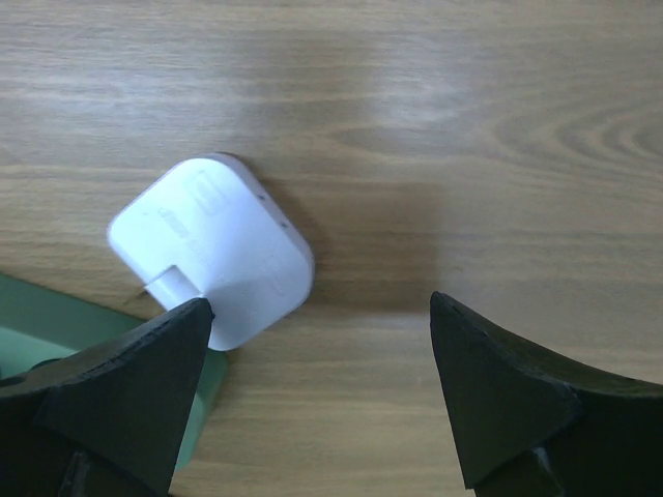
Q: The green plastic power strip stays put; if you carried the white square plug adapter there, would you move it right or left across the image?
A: Left
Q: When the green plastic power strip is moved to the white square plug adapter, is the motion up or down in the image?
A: Up
